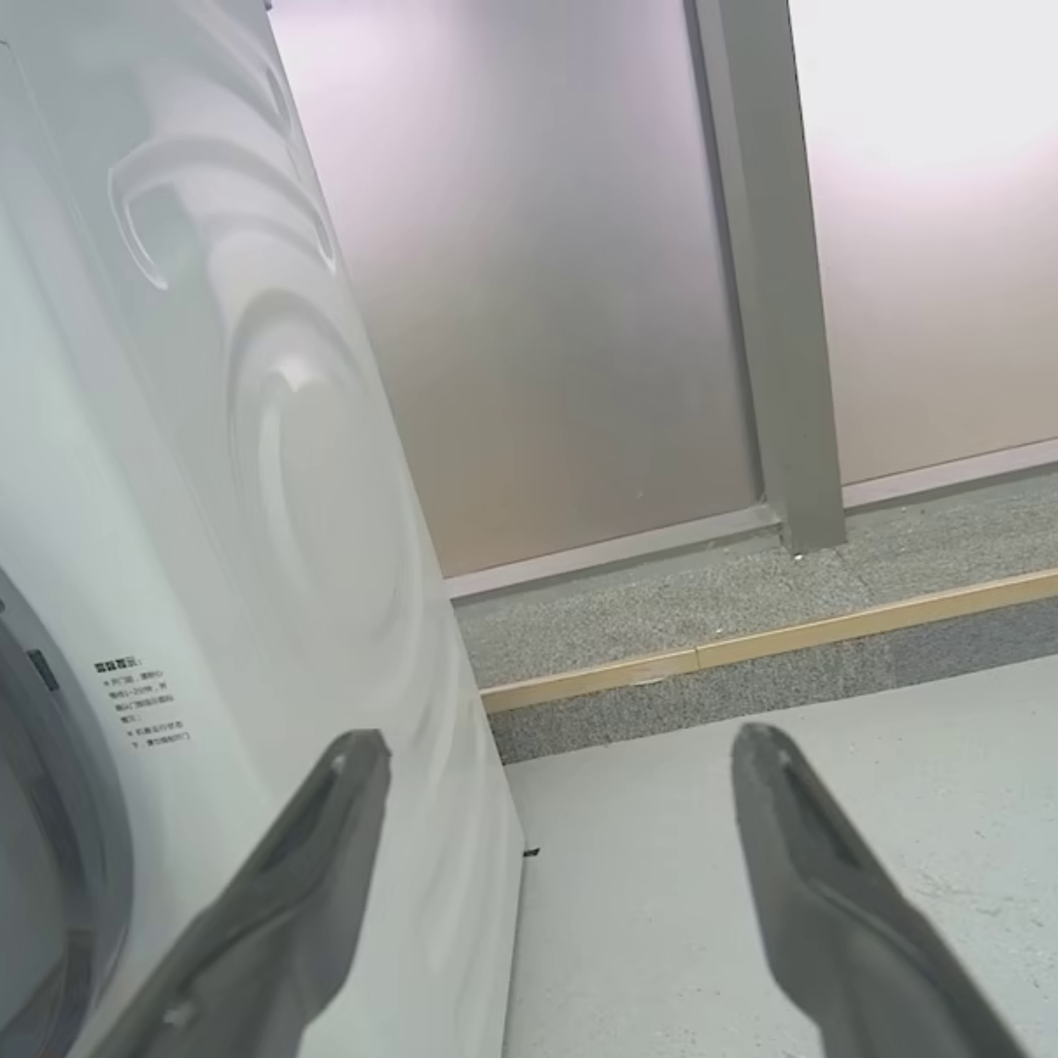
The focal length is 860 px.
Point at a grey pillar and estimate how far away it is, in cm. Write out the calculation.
Pixel: (748, 63)
Opposite edges: (732, 278), (819, 266)
Span in pixels = √((819 - 732)² + (278 - 266)²) = 88 px
Real span ≈ 11.6 cm
Depth = focal length × real span / span in pixels = 860 × 11.6 / 88 = 113.4 cm
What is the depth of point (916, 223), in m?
1.22
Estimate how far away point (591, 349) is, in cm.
131.5
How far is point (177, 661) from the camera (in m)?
0.40
